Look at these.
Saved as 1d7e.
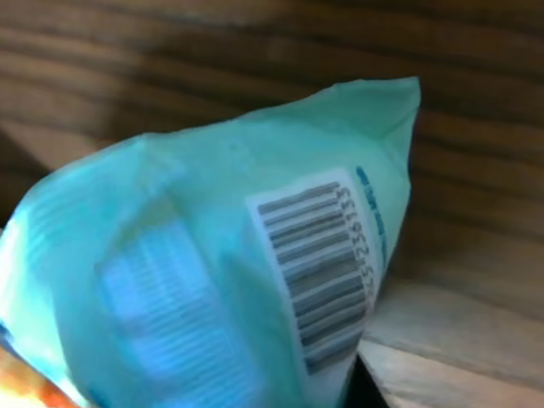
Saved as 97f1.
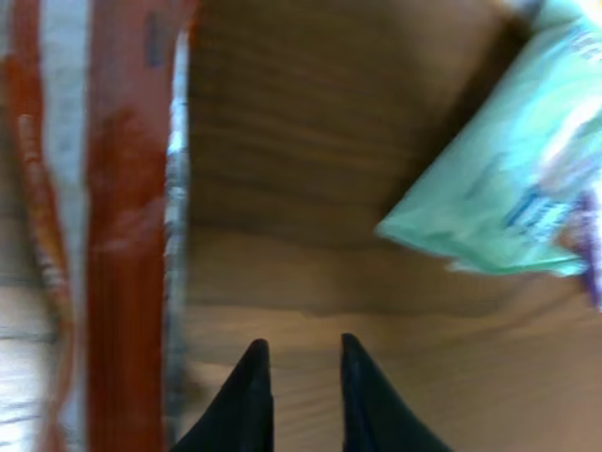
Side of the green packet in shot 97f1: right.
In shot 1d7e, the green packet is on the left.
